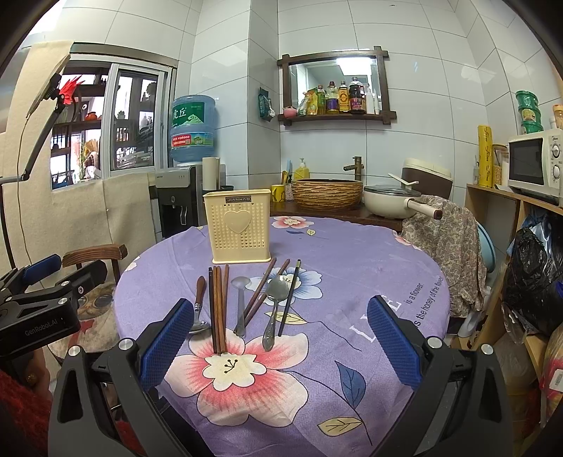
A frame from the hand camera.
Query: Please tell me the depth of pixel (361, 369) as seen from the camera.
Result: Approximately 7.4 inches.
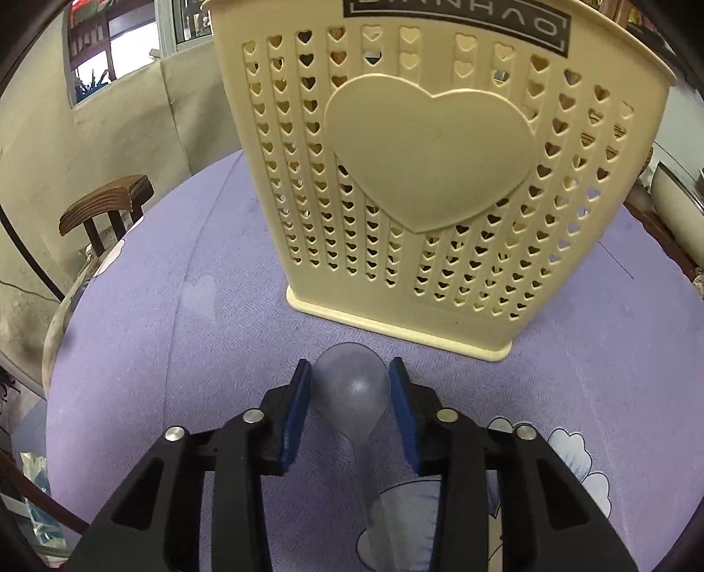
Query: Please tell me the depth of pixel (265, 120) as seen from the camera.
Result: Approximately 2.7 inches.
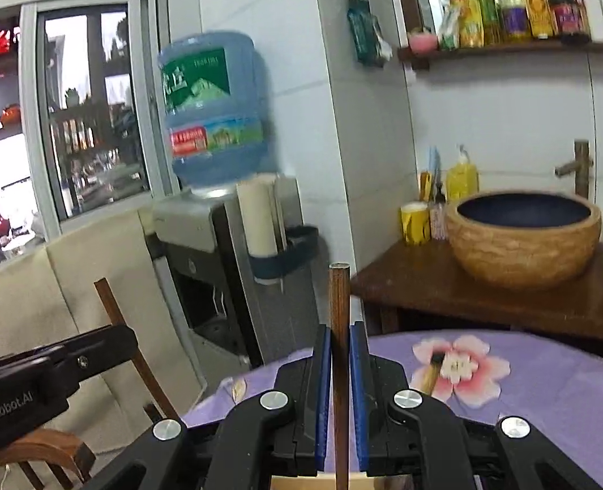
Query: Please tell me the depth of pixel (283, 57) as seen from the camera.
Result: Approximately 31.7 inches.
